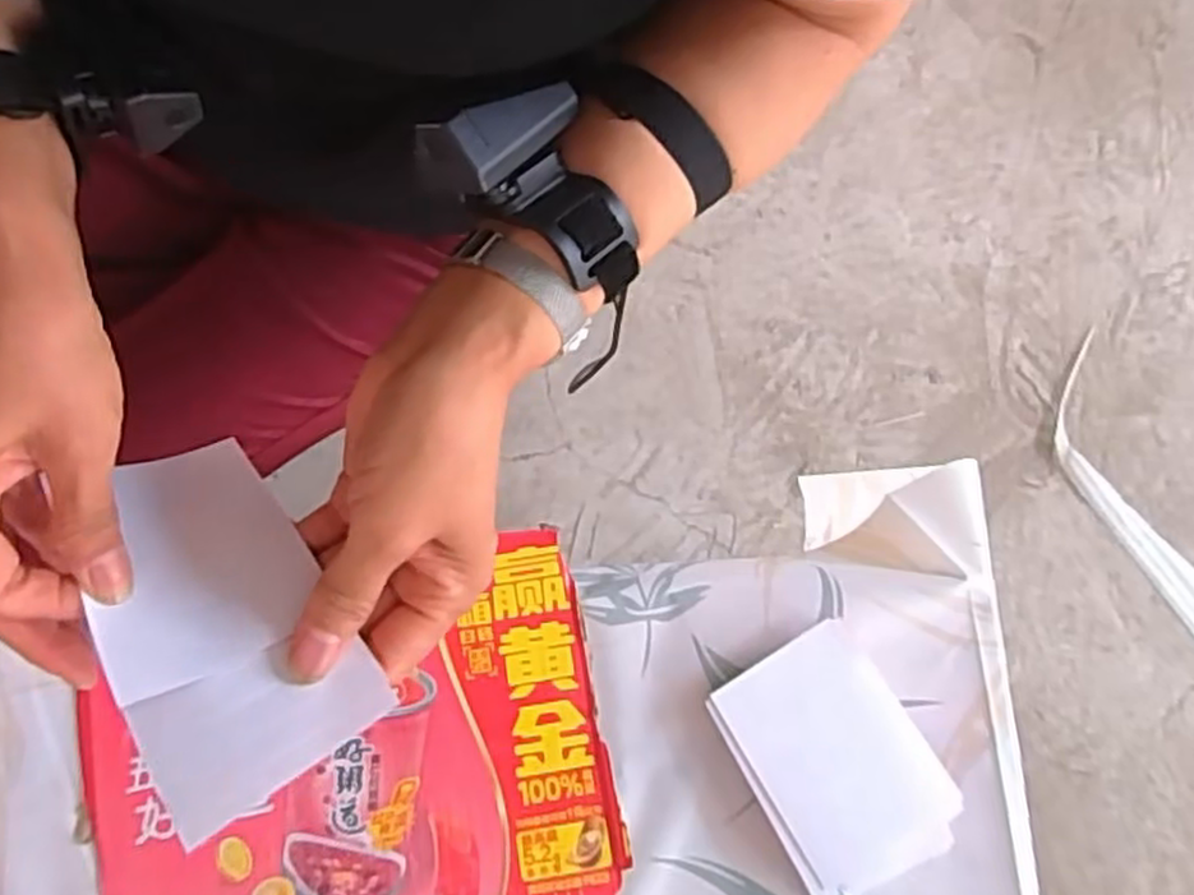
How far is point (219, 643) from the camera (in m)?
0.34
